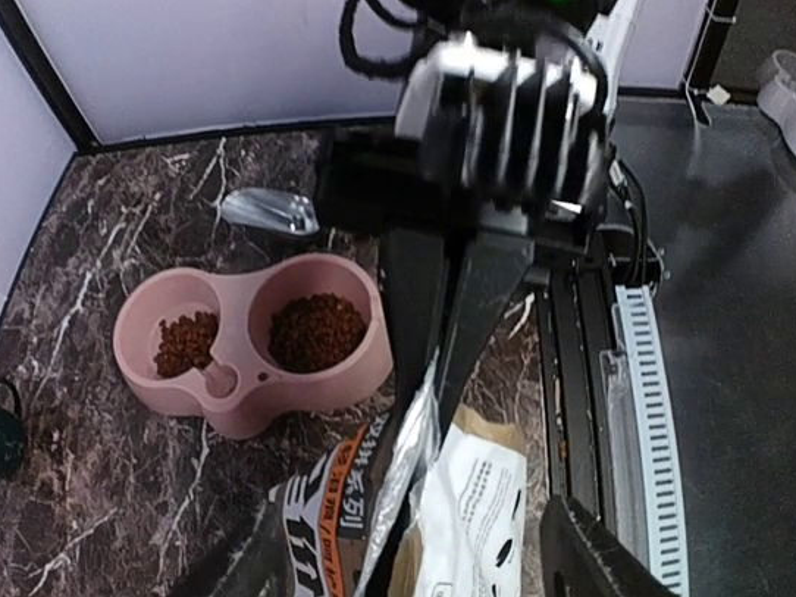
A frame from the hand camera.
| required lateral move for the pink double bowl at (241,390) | Left. |
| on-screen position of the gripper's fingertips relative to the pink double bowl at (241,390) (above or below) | Below. |
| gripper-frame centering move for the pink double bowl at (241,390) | 15 cm to the left / 19 cm down. |
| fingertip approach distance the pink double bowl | 28 cm. |
